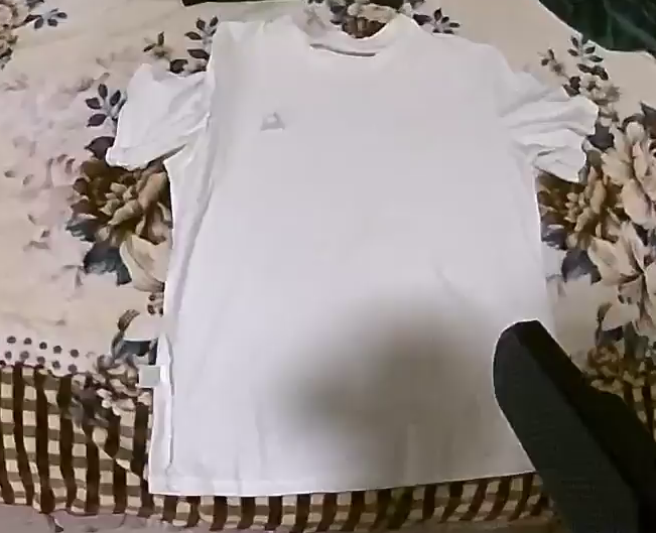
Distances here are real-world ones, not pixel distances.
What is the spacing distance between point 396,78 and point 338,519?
0.558 meters

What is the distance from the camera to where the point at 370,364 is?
2.232 feet

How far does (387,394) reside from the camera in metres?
0.672

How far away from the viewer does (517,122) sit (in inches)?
31.46

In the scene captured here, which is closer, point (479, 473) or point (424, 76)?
point (479, 473)

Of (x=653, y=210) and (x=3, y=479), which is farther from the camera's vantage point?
(x=653, y=210)

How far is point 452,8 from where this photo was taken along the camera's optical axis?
85.0 cm

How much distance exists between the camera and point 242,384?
0.658 metres

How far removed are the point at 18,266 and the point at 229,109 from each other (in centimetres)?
32.8

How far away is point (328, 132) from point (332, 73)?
9.2 cm

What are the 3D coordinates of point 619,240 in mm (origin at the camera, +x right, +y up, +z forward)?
(389, 19, 764)

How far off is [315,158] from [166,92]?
21.2 cm

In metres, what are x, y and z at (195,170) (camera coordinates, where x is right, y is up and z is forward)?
(-0.158, 0.114, 0.724)

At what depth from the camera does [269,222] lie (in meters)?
0.717

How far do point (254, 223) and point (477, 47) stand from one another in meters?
0.413

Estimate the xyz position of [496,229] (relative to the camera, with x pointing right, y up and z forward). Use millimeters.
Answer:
(208, 40, 746)

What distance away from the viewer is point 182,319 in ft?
2.196

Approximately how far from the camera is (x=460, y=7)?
2.792 feet

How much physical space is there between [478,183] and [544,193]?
9.5cm

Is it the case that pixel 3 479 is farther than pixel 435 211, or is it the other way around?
pixel 435 211

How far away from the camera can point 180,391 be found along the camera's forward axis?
2.117 feet
